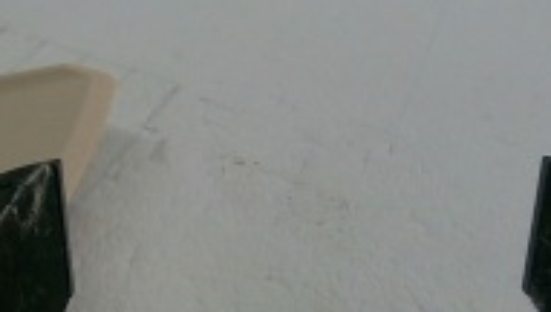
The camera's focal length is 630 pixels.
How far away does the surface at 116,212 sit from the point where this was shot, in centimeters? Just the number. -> 17.7
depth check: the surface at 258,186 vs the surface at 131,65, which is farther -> surface at 131,65
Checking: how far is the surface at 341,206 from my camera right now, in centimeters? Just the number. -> 18.4
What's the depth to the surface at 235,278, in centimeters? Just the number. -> 16.4
